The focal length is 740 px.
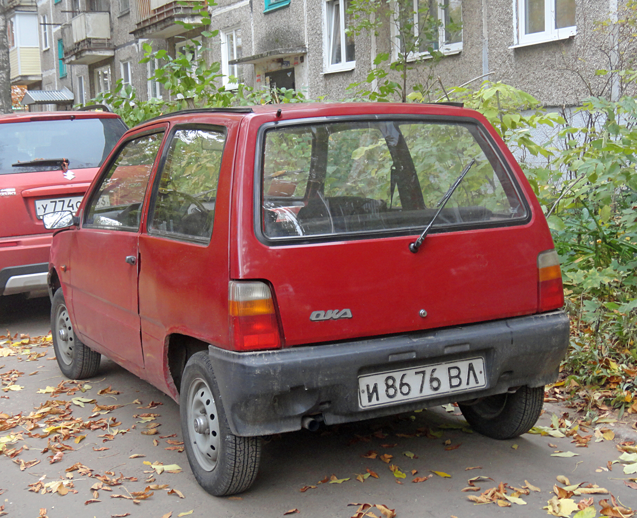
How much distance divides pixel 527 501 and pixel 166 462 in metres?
1.83

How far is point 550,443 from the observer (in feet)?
13.0

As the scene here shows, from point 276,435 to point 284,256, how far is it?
61.3 inches

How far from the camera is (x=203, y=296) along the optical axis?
324cm

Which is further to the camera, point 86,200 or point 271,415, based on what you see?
point 86,200

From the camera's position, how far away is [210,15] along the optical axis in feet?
31.8

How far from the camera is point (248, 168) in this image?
3.17 meters

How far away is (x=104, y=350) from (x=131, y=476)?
3.83 ft

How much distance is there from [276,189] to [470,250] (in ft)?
3.04

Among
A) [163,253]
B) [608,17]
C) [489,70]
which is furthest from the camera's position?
[489,70]

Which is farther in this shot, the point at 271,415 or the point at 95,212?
the point at 95,212

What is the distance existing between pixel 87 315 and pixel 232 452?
2.03 meters

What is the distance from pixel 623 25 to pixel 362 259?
8.02m

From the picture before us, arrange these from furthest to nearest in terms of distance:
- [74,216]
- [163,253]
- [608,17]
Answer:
[608,17] → [74,216] → [163,253]

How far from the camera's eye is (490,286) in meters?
3.38

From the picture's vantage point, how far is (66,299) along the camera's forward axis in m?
5.33

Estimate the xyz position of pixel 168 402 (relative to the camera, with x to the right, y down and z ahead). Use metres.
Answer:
(-0.99, 0.95, 4.88)

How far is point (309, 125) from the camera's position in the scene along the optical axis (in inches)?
132

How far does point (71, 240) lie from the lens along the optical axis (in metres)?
5.11

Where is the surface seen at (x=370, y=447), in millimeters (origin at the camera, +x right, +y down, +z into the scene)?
(278, 1007, 3955)

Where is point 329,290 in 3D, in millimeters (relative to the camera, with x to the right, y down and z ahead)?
(48, 133, 3092)

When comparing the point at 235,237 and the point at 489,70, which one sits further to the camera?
the point at 489,70

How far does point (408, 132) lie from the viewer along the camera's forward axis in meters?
3.54
